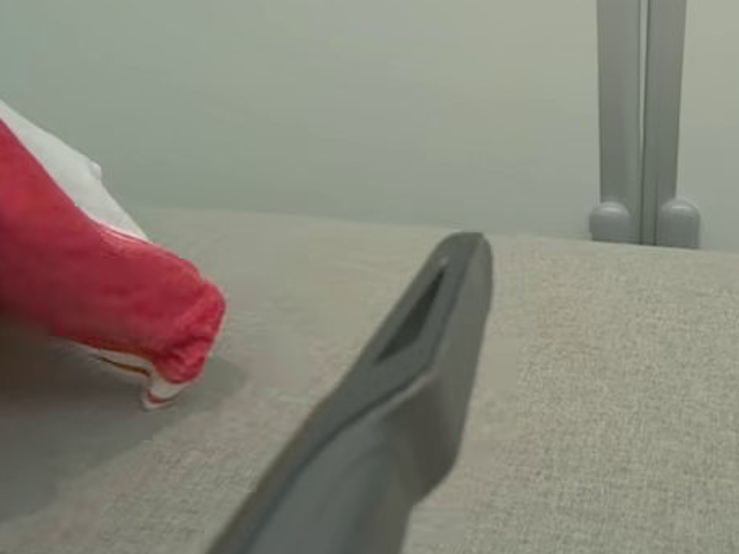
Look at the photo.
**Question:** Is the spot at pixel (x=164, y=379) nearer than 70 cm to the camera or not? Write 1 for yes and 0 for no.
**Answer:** 1

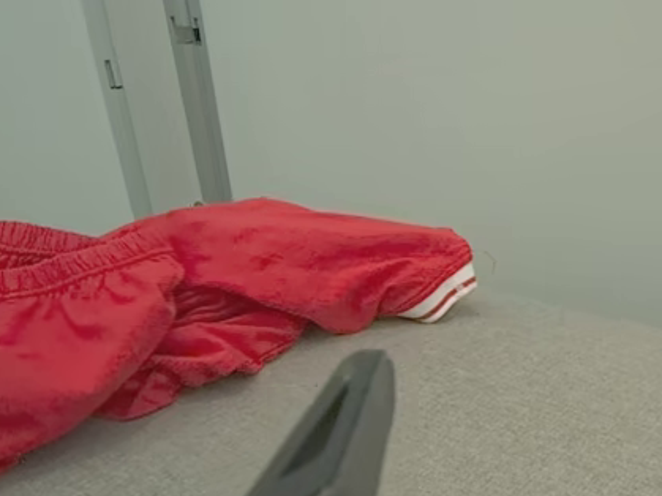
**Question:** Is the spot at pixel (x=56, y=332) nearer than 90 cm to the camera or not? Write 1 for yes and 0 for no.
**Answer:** 1

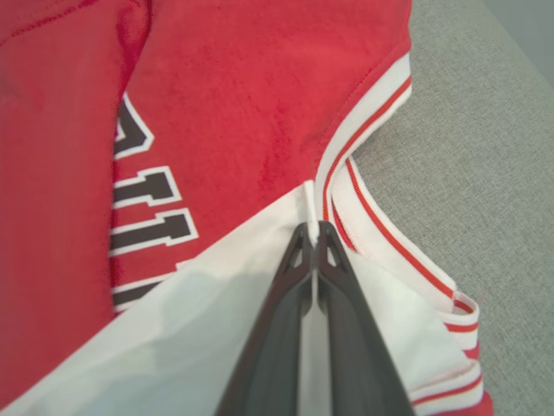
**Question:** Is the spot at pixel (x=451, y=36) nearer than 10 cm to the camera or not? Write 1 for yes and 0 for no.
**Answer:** 0

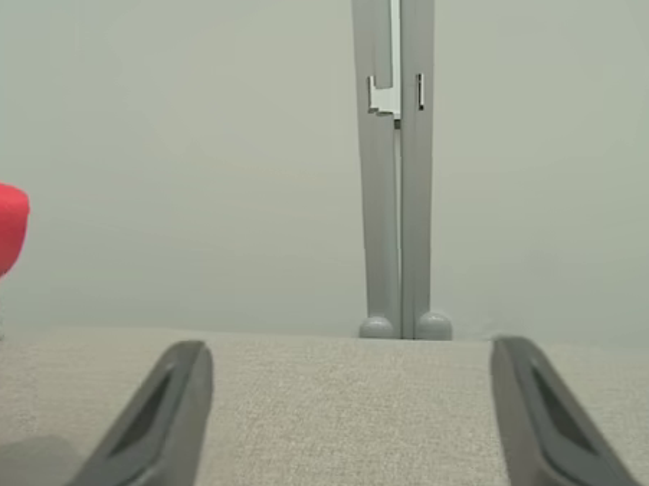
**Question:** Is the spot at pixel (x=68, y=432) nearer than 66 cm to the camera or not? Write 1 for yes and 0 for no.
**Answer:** 1

